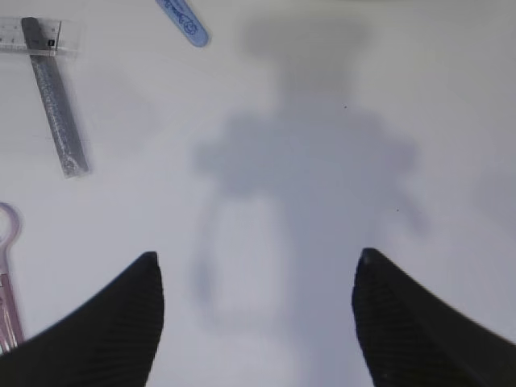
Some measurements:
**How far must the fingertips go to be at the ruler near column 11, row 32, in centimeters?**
30.8 cm

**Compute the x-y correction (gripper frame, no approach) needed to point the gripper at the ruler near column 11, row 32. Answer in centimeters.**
18.8 cm left, 4.8 cm up

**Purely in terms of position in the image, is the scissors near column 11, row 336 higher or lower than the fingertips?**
lower

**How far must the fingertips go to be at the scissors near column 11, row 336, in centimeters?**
27.1 cm

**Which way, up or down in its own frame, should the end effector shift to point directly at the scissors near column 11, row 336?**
down

